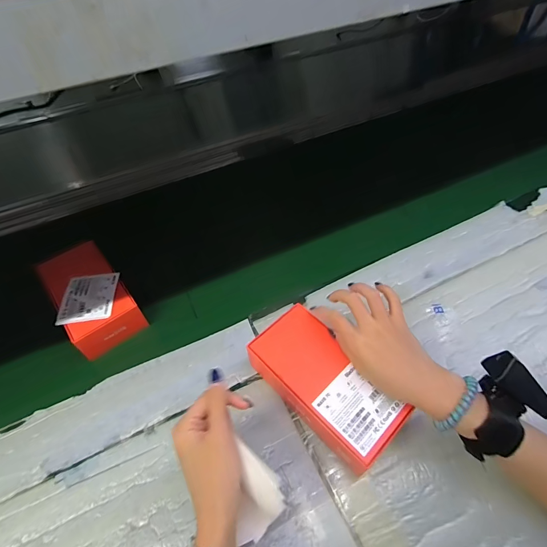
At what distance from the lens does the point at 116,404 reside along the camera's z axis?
426 millimetres

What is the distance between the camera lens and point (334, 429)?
347mm

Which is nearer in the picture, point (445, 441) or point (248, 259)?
point (445, 441)

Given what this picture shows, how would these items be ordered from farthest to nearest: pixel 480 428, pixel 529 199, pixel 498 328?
pixel 529 199
pixel 498 328
pixel 480 428

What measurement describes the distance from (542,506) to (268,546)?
0.881 feet

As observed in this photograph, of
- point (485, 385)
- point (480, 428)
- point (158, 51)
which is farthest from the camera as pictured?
point (485, 385)

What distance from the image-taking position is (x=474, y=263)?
542mm

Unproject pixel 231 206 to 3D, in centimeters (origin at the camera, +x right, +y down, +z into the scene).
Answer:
(-11.3, -18.1, 90.0)

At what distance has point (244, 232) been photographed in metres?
0.923

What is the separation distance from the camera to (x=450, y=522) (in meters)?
0.345

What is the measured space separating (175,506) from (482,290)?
49.9cm

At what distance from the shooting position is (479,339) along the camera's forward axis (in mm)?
460

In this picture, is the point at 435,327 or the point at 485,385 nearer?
the point at 485,385

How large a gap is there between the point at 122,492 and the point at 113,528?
0.102ft

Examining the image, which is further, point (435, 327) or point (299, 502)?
point (435, 327)

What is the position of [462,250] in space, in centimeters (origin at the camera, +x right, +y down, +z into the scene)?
(31.8, -3.9, 56.3)

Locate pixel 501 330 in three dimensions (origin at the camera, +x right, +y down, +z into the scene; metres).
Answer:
(0.323, 0.081, 0.474)

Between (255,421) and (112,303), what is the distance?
25.8 centimetres

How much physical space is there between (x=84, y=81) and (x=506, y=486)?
1.690 ft

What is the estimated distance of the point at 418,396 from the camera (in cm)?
33.1

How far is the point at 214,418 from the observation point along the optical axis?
0.306 metres

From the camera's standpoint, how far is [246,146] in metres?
0.846

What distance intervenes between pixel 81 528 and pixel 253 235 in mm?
703
